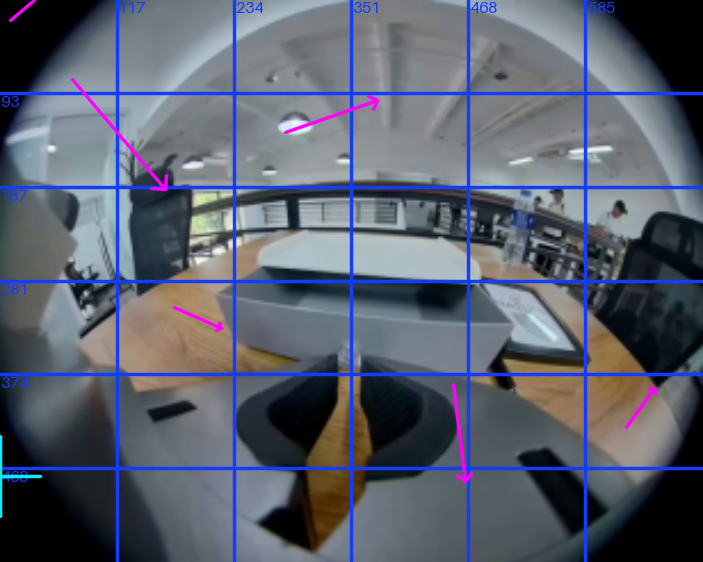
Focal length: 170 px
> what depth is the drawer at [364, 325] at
0.116 m
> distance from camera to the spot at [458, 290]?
0.182 m
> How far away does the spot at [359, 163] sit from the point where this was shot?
5.084 m
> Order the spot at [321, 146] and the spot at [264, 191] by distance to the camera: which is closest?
The spot at [264, 191]
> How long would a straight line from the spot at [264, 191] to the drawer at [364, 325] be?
1.021 m
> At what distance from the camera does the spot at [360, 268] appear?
0.162 m
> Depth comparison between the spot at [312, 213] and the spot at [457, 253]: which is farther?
The spot at [312, 213]
